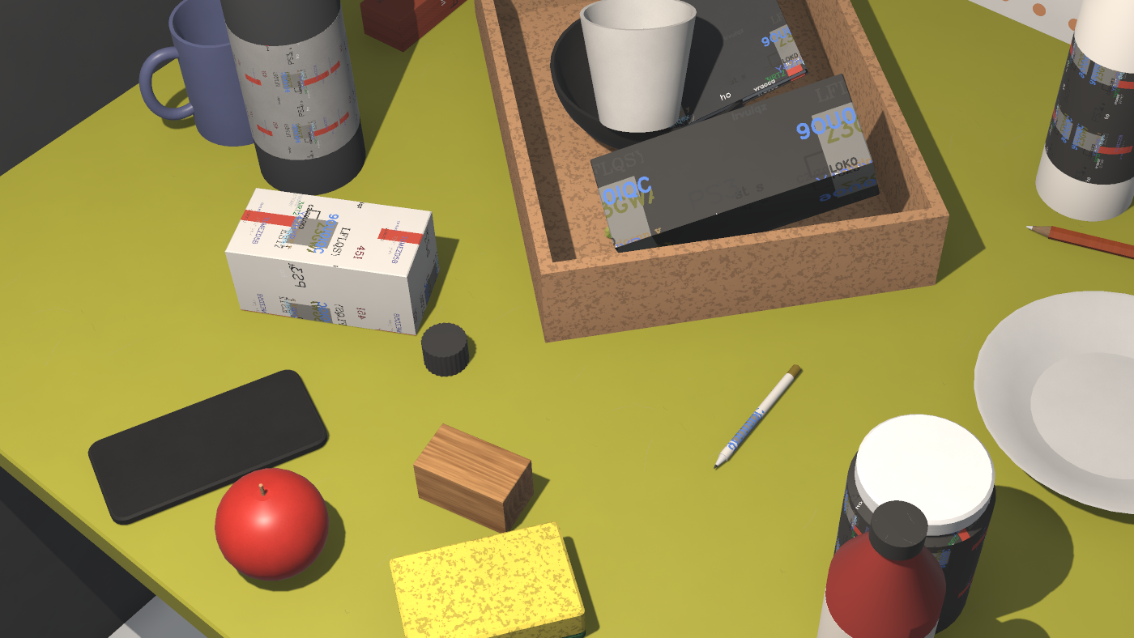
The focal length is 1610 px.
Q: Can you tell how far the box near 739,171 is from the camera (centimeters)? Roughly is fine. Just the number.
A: 116
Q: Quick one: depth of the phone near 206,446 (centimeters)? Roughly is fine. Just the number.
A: 113
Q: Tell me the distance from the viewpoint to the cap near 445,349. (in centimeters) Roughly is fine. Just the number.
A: 117
